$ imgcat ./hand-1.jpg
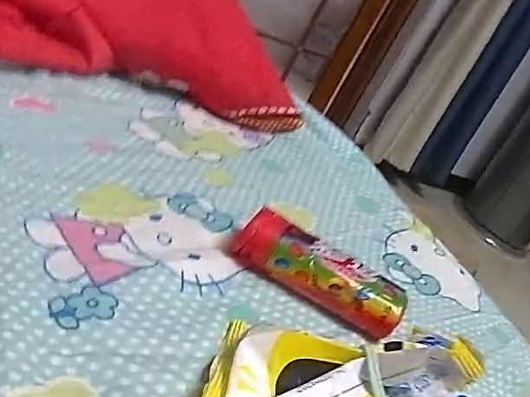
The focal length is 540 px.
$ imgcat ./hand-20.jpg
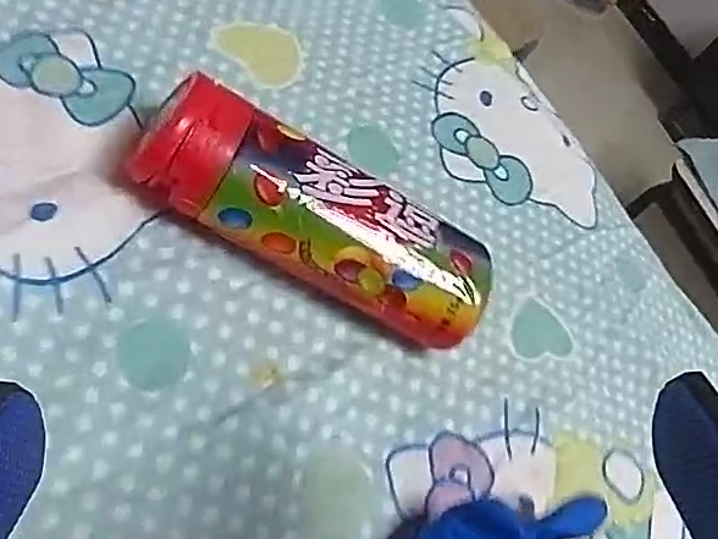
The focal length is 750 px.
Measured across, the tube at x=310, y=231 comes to 1.3 inches.
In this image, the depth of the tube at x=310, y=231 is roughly 7.2 inches.
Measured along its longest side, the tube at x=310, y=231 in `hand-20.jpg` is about 3.8 inches.
